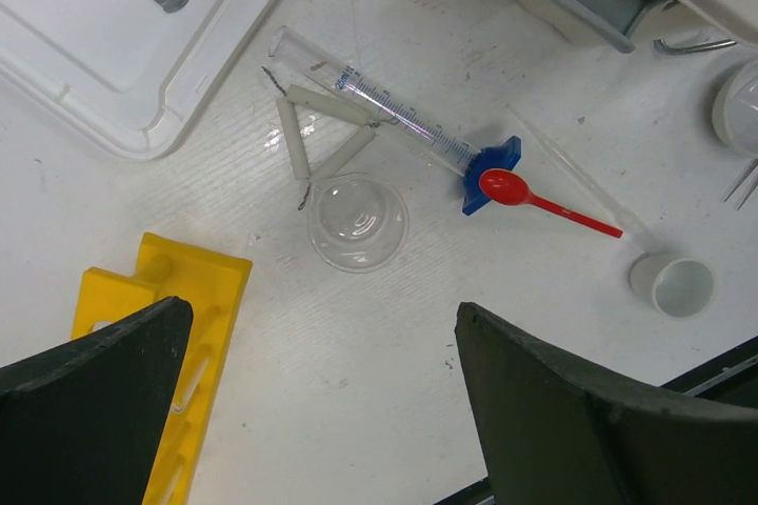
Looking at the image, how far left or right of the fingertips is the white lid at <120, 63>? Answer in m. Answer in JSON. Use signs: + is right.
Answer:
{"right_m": -0.139}
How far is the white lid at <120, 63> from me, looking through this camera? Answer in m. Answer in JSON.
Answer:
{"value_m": 0.296}
